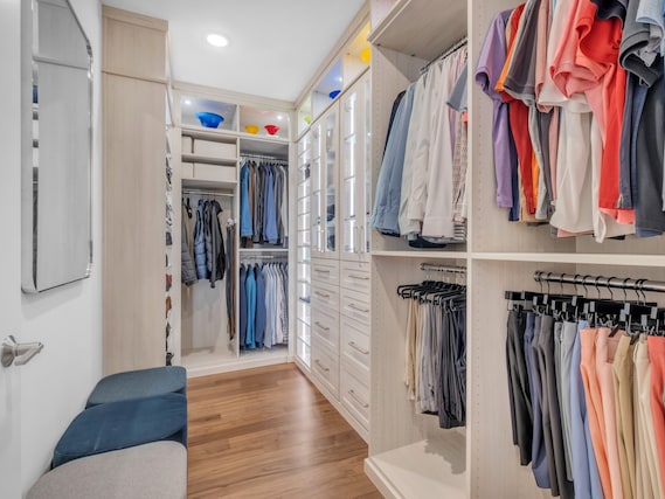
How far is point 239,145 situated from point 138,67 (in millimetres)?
1049

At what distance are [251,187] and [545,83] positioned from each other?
2.71 m

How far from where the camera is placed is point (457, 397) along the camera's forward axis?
4.45ft

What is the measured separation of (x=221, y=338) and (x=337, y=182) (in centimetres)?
207

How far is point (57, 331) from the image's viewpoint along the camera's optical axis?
1.36 m

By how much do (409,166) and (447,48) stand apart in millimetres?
657

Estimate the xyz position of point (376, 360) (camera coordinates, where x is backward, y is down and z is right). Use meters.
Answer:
(-1.64, 0.53, 0.21)

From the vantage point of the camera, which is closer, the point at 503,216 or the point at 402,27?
the point at 503,216

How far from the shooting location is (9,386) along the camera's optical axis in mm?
749

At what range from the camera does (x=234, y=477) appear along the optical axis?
171 centimetres

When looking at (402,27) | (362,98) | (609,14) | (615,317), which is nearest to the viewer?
(609,14)

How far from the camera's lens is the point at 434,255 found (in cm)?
129

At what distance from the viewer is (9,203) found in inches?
30.4

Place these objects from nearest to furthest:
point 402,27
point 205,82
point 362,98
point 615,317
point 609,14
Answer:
1. point 609,14
2. point 615,317
3. point 402,27
4. point 362,98
5. point 205,82

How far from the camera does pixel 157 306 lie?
2252 mm

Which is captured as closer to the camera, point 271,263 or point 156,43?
point 156,43

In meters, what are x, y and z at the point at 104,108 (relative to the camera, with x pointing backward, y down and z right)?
(-2.09, -0.82, -1.32)

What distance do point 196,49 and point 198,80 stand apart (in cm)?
48

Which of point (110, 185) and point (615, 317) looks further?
point (110, 185)

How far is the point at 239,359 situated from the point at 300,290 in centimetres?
83

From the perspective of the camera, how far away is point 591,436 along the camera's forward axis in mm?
819

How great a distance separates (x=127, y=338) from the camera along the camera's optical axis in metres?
2.18

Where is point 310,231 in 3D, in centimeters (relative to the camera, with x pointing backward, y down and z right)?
(-298, -15, -18)
